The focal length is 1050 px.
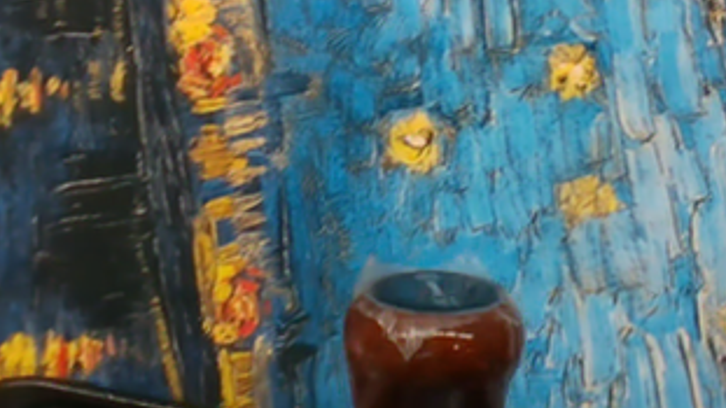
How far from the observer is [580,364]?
400 mm

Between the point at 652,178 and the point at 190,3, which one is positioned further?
the point at 190,3

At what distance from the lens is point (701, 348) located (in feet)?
1.301

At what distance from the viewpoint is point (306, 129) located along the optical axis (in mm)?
431

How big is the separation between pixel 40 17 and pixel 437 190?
0.184 meters

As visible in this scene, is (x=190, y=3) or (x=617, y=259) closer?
(x=617, y=259)

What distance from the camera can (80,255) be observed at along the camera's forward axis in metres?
0.426

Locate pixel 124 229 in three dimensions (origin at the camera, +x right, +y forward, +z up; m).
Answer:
(-0.094, 0.427, -0.010)

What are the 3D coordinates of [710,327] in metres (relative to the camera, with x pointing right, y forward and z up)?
(0.133, 0.398, -0.047)

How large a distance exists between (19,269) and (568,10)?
9.60 inches

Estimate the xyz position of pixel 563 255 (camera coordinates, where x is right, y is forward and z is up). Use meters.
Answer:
(0.079, 0.410, -0.020)

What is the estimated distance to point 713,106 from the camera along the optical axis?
0.420 meters

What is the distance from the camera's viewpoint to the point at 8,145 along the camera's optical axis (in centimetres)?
44.0

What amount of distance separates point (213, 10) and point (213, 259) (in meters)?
0.107

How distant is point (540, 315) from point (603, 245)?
3.8 centimetres

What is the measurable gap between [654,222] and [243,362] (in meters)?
0.168

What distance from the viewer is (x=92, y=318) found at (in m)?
0.420

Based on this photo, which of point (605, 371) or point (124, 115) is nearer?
point (605, 371)

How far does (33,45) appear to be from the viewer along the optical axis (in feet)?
1.476

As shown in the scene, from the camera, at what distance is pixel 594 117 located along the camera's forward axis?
422 mm

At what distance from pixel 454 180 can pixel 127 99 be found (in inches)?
5.45
